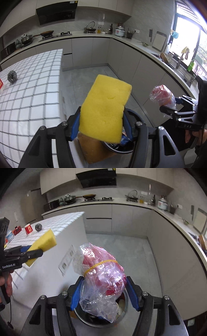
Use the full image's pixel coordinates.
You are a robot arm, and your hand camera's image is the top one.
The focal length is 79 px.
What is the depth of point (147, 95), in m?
1.006
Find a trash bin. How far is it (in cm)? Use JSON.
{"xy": [125, 147], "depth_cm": 35.3}
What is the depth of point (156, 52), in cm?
106.5
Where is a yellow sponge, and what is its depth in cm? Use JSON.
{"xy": [104, 108], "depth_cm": 11.0}
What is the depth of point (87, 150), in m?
0.404
